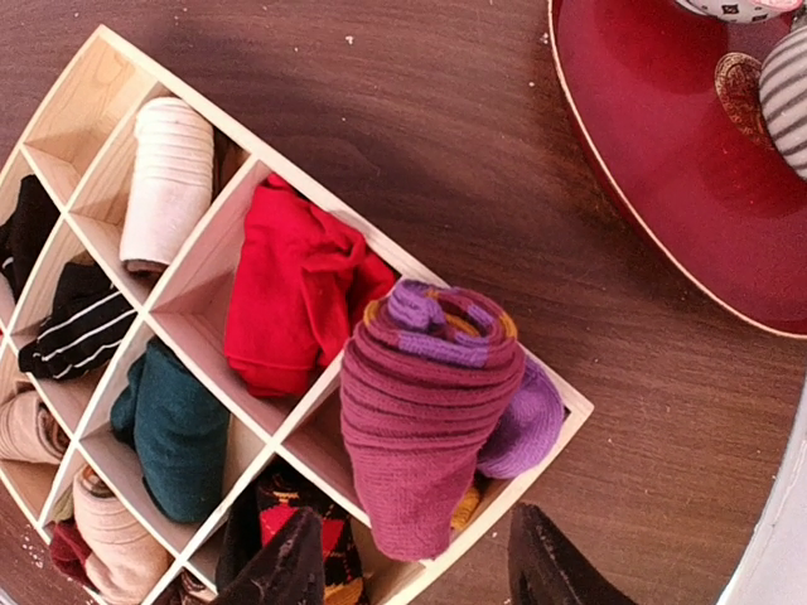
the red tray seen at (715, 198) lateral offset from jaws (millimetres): 172 to the right
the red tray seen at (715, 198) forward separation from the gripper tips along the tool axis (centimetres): 14.0
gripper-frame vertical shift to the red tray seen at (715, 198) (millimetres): 62 up
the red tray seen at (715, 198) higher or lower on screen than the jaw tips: higher
